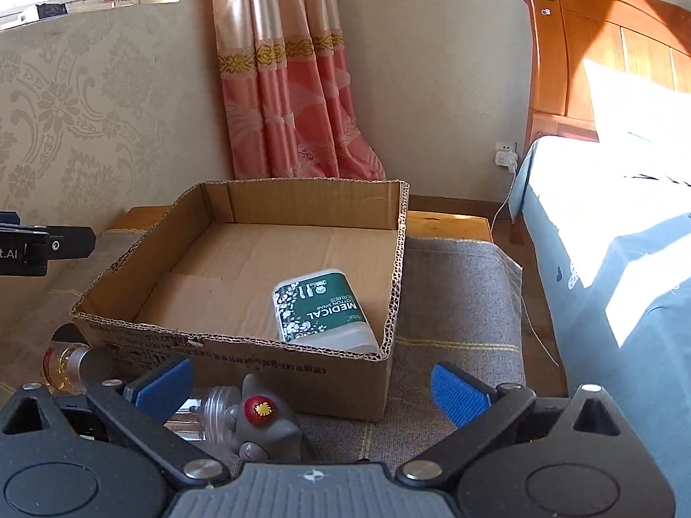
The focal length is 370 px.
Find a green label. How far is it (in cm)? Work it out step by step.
Pixel: (321, 313)
Opposite edges: (279, 315), (353, 294)
Span in the image = √((353 − 279)² + (315 − 294)²) = 77 px
True span ≈ 5.8 cm
Depth = focal length × true span / span in the image = 370 × 5.8 / 77 = 27.9 cm
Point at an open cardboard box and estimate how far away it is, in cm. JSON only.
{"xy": [246, 353], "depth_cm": 22.6}
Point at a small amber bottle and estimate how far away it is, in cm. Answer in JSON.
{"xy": [67, 363], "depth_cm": 26.1}
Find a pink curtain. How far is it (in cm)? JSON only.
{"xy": [296, 84], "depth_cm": 93.4}
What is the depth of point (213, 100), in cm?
84.2
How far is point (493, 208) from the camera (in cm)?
142.5
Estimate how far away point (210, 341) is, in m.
0.228
